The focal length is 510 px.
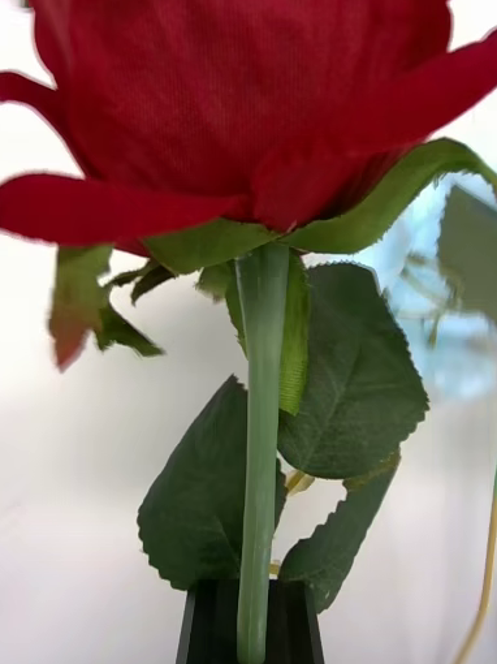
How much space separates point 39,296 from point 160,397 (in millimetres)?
65

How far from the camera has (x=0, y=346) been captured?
201 mm

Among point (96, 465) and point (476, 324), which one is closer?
point (96, 465)

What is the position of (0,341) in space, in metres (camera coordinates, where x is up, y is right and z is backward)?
(-0.004, -0.097, -0.201)

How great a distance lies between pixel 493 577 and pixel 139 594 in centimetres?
19.0

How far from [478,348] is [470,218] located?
7.3 centimetres

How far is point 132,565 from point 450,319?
19.9 centimetres

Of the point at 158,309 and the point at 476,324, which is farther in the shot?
the point at 476,324

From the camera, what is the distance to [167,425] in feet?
0.722

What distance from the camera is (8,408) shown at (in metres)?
0.200

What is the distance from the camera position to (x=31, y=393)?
203mm

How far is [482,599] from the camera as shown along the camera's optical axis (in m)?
0.268

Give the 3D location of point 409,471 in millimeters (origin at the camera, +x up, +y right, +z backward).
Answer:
(-72, 82, -258)

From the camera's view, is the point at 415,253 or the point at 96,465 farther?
the point at 415,253

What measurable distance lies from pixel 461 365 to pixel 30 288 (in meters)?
0.217

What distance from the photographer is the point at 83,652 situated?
202mm

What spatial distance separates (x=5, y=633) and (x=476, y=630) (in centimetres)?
23.1

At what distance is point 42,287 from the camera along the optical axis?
207 mm

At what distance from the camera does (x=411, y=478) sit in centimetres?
25.9

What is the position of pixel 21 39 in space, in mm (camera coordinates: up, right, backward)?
(121, -94, -212)

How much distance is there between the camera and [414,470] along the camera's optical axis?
26.0 cm
